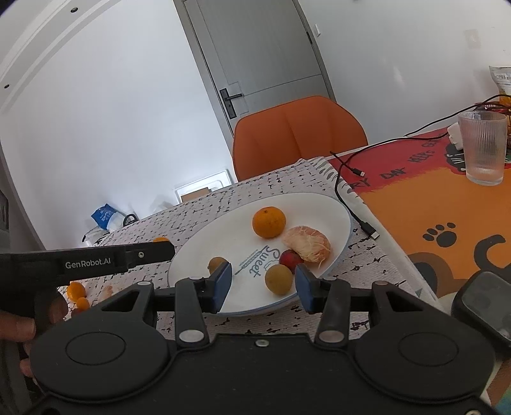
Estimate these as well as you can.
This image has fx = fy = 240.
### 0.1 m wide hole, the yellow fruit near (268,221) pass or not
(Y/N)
Y

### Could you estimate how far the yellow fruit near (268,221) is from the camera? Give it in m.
0.292 m

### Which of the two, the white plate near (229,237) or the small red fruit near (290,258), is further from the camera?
the white plate

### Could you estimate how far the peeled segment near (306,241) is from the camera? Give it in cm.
23.0 cm

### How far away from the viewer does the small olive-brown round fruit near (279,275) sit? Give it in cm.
20.4 cm

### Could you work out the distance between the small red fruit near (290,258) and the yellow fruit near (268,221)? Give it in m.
0.081 m

